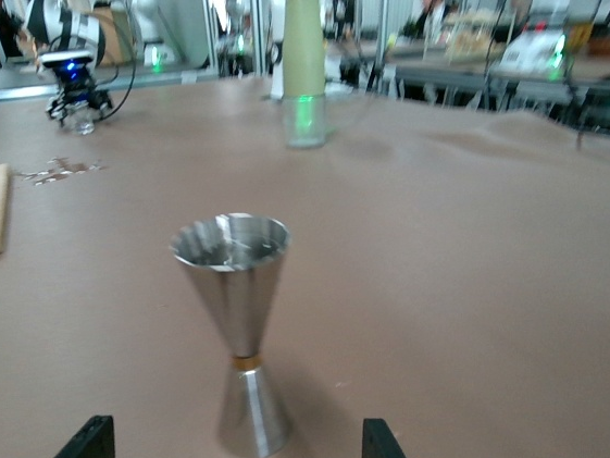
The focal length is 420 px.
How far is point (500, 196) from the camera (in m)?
0.487
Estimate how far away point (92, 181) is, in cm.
63.8
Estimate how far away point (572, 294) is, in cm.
31.5
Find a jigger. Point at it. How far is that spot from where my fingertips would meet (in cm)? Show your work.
Where the fingertips would meet: at (240, 424), depth ~ 16.4 cm
Jigger: at (231, 255), depth ~ 19.5 cm
Forward = object depth - fingertip depth = 19.5 - 16.4 = 3.1 cm
Right of the fingertips ~ -0.6 cm
Down from the fingertips ~ -6.7 cm
Total distance = sqrt(forward**2 + right**2 + down**2) = sqrt(3.1**2 + (-0.6)**2 + (-6.7)**2) = 7.4 cm
